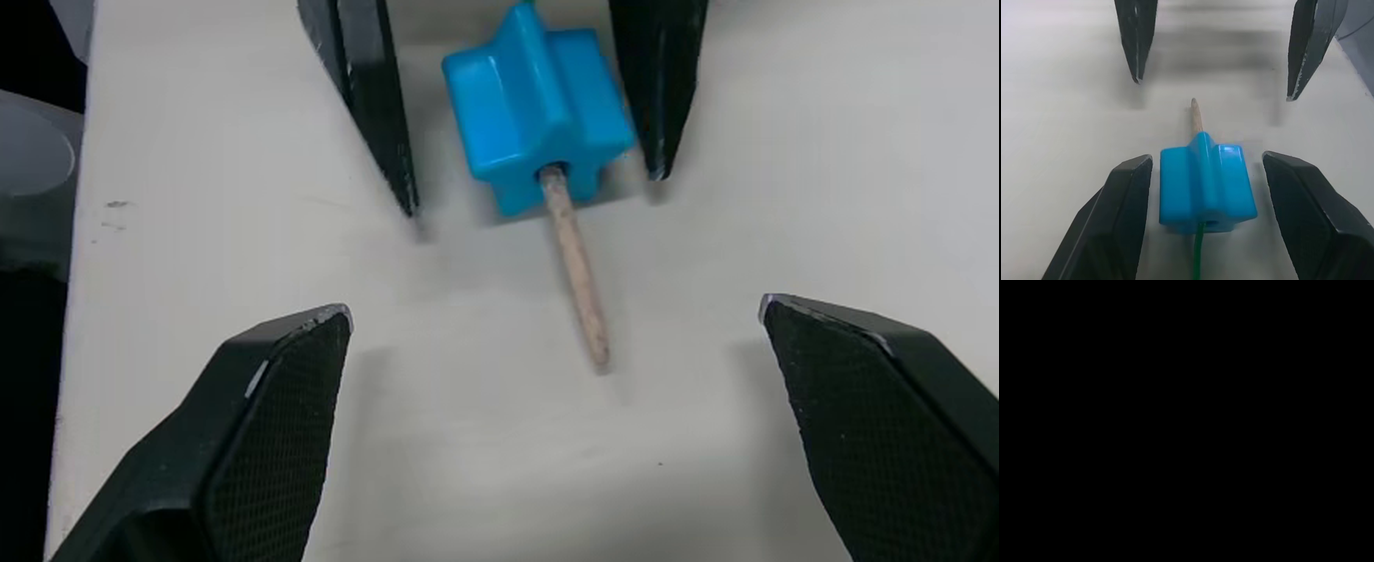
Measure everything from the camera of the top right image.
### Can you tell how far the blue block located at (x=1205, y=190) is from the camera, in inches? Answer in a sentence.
The estimated depth of the blue block located at (x=1205, y=190) from the camera is 3.0 inches.

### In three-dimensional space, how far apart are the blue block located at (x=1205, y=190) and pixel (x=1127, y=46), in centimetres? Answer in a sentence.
The distance from the blue block located at (x=1205, y=190) to pixel (x=1127, y=46) is 7.4 centimetres.

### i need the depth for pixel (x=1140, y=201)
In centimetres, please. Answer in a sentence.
The estimated depth of pixel (x=1140, y=201) from the camera is 7.3 centimetres.

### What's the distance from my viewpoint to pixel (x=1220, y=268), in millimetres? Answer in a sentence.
From the viewpoint of this photo, pixel (x=1220, y=268) is 84 millimetres away.

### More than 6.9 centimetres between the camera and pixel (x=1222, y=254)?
Yes.

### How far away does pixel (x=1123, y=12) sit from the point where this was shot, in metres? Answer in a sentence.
The z-distance from the camera to pixel (x=1123, y=12) is 0.103 metres.

